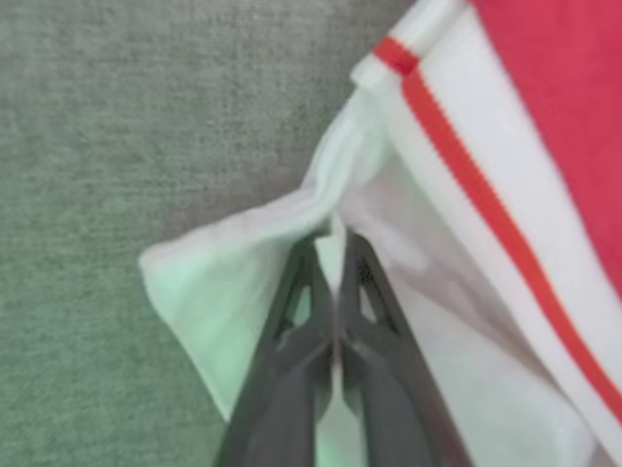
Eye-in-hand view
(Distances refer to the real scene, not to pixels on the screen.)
1. Can you measure point (x=149, y=248) to point (x=64, y=314)?
0.018 metres.
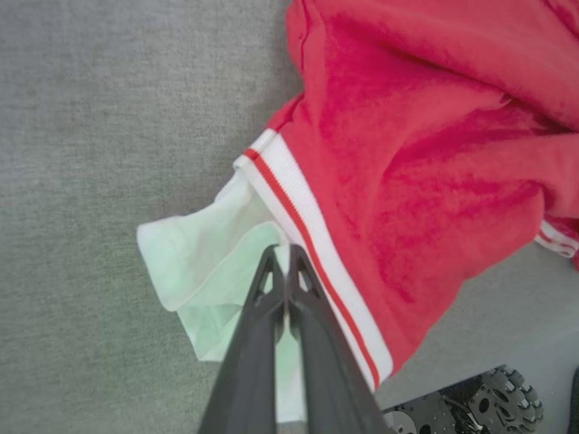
2. Can you measure point (x=171, y=47) to point (x=136, y=48)?
0.014 metres.
